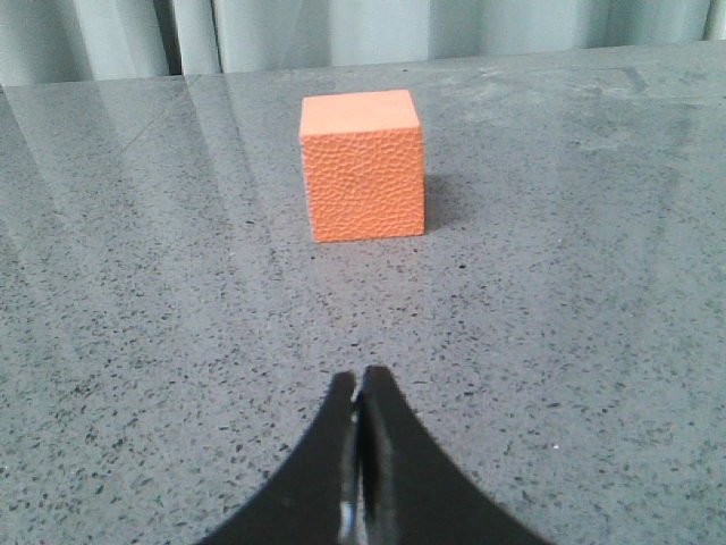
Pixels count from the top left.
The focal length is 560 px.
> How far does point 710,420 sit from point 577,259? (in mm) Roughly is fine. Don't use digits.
ninety-nine millimetres
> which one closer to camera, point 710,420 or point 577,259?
point 710,420
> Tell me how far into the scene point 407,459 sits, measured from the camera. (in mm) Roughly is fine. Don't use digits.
seventy-nine millimetres
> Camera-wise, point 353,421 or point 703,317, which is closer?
point 353,421
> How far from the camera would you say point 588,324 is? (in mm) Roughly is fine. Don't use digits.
two hundred twenty-seven millimetres
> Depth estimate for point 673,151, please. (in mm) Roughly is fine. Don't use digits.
three hundred sixty-seven millimetres
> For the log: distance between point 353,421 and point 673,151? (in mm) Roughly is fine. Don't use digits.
three hundred fifty-seven millimetres
